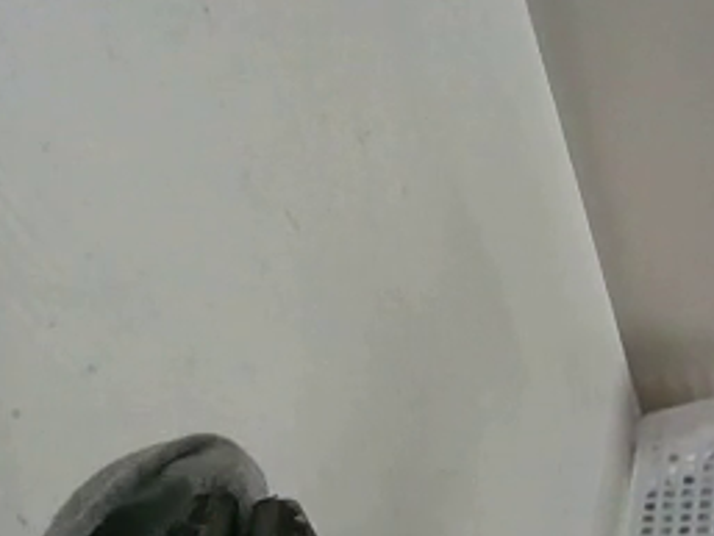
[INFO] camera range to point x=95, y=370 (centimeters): 26
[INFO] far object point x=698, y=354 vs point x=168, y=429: point x=698, y=354
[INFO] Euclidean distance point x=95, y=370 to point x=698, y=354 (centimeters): 70
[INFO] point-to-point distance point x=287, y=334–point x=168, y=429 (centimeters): 7
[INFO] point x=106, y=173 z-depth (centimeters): 27
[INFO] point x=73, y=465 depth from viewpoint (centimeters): 25
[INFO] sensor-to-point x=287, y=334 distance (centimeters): 36
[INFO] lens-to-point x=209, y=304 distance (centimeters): 31
